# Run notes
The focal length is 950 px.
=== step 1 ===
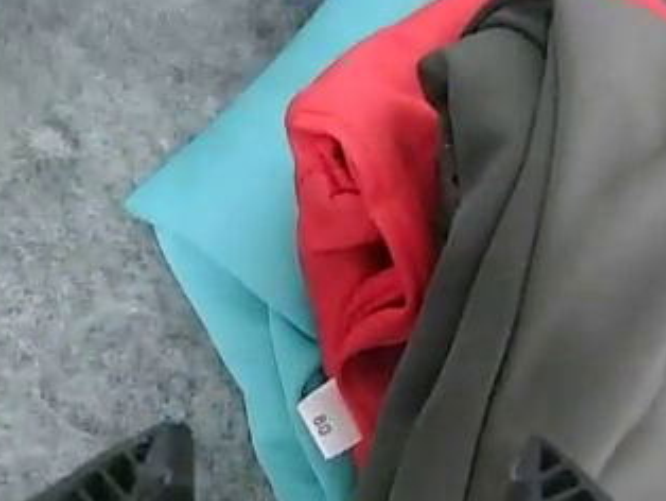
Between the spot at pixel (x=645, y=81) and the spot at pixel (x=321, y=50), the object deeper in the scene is the spot at pixel (x=321, y=50).
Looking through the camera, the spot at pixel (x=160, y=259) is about 23.5 centimetres away.
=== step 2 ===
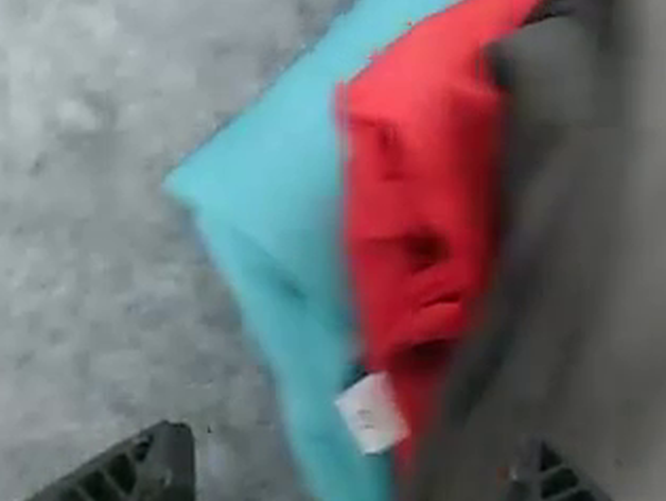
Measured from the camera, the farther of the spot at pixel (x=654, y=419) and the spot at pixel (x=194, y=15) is the spot at pixel (x=194, y=15).
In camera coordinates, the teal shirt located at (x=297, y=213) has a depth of 21.3 centimetres.
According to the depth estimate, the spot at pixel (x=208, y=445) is 23.0 centimetres from the camera.
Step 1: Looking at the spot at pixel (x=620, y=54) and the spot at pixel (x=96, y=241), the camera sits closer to the spot at pixel (x=620, y=54).
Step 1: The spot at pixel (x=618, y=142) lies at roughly 15.6 centimetres from the camera.
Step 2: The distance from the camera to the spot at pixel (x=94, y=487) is 11.3 centimetres.
